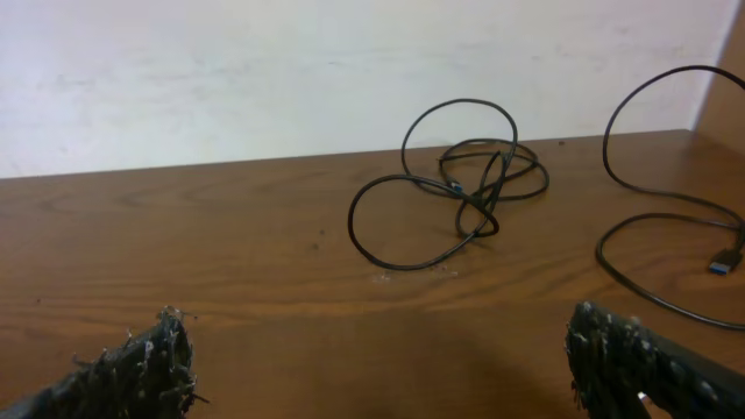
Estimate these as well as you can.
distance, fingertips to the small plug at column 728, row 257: 41.5 centimeters
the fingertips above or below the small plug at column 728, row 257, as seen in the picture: below
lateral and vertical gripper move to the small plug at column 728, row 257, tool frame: 32.9 centimeters to the right / 11.4 centimeters down
